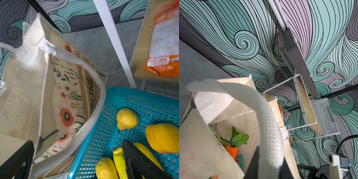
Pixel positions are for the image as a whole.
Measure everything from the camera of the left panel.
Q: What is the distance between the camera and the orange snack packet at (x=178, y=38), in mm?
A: 154 millimetres.
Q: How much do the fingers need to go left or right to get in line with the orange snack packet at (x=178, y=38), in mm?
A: 158 millimetres right.
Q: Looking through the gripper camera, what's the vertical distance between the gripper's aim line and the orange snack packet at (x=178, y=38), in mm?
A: 82 millimetres up.
